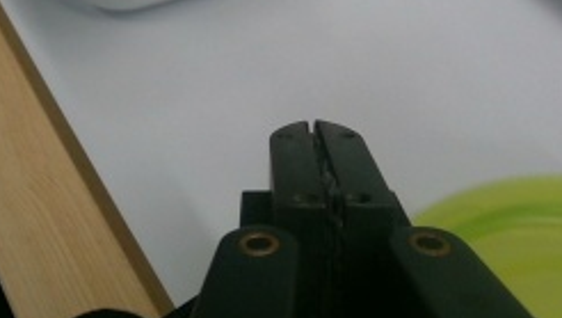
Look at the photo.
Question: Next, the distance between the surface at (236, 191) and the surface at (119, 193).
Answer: 40 millimeters

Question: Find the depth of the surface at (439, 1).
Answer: 217 millimeters

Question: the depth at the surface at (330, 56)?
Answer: 201 millimeters

